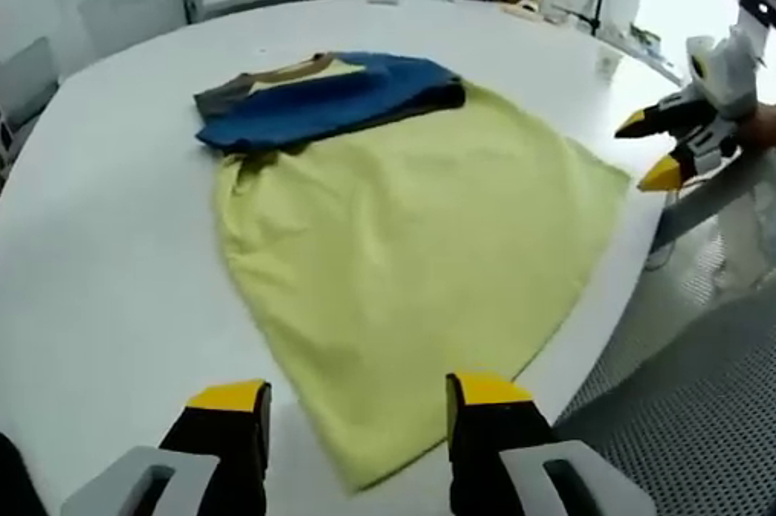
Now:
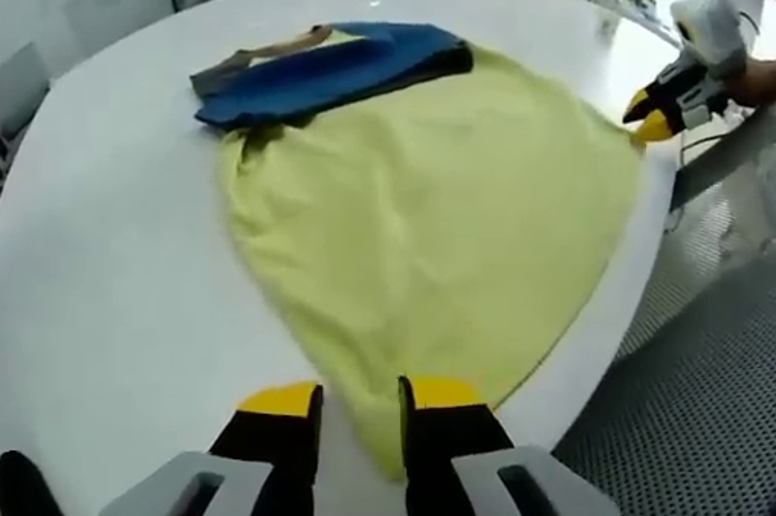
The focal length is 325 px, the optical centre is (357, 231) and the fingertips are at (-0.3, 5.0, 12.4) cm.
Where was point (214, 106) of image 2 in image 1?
[215, 128]
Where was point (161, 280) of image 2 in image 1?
[153, 288]
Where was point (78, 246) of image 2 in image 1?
[75, 248]
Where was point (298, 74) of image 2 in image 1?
[296, 102]
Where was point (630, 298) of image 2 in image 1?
[604, 329]
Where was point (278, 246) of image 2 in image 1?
[265, 266]
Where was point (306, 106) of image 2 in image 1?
[301, 135]
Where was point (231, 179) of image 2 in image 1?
[225, 200]
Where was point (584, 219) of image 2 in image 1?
[559, 254]
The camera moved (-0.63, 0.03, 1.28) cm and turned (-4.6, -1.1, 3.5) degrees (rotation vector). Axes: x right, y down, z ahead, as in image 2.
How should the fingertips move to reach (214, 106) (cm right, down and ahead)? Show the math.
Same point in image 1: (215, 128)
Lens distortion: too large to triangulate
Estimated depth ≈ 25.2 cm
Right of the camera ≈ -12.6 cm
Down from the camera ≈ -11.1 cm
From the fingertips = (right, down, depth) − fingertips = (-12.6, -11.1, 25.2) − (-0.3, 5.0, 12.4) = (-12.3, -16.1, 12.8) cm
If I closed now, would that point be between the fingertips? no
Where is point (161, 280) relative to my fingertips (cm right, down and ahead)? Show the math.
Same point in image 1: (153, 288)
Lens distortion: too large to triangulate
Estimated depth ≈ 16.5 cm
Right of the camera ≈ -11.5 cm
Down from the camera ≈ 2.8 cm
From the fingertips = (right, down, depth) − fingertips = (-11.5, 2.8, 16.5) − (-0.3, 5.0, 12.4) = (-11.2, -2.2, 4.1) cm
If I closed now, would that point be between the fingertips? no
